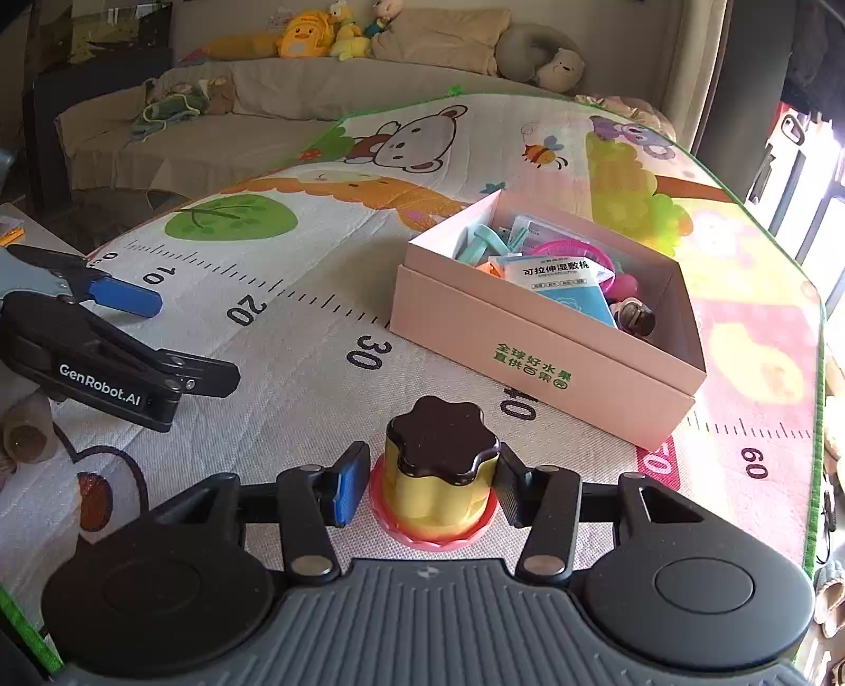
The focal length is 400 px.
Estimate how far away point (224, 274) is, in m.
0.292
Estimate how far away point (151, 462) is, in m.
0.160
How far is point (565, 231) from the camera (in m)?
0.356
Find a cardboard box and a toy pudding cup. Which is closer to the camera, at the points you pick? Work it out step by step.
Cardboard box: at (635, 389), depth ≈ 19.9 cm
Toy pudding cup: at (441, 453), depth ≈ 11.1 cm
Comparison: 11.1 < 19.9
Closer: toy pudding cup
